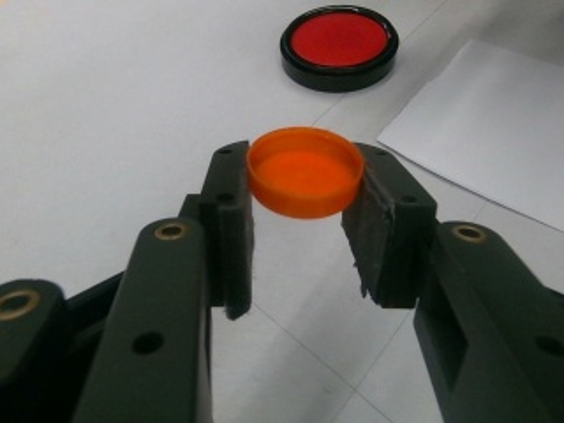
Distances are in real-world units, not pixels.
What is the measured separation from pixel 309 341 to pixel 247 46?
0.623 ft

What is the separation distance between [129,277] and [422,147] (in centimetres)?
16.2

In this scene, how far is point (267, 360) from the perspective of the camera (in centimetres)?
13.7

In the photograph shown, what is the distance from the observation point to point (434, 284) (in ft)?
0.258

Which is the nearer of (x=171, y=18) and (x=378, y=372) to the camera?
(x=378, y=372)

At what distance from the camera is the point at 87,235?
172 mm

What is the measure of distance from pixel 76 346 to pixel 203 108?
0.173 metres

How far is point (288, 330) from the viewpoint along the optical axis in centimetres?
14.3

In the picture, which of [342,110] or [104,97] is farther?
[104,97]

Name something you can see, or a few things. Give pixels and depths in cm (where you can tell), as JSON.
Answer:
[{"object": "dish", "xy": [341, 46], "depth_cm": 21.9}, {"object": "orange cap", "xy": [305, 170]}]

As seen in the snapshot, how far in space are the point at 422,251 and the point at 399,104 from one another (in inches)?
5.60

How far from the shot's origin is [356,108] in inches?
8.17

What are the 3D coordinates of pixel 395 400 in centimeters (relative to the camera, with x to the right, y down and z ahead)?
(3.8, 6.3, 12.8)

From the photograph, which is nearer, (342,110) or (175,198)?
(175,198)

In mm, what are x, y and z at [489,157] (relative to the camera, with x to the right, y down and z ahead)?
(98, -25, 182)

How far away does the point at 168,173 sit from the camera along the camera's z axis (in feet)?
0.625

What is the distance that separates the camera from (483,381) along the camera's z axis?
0.193 feet

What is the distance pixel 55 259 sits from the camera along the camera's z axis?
0.166 m
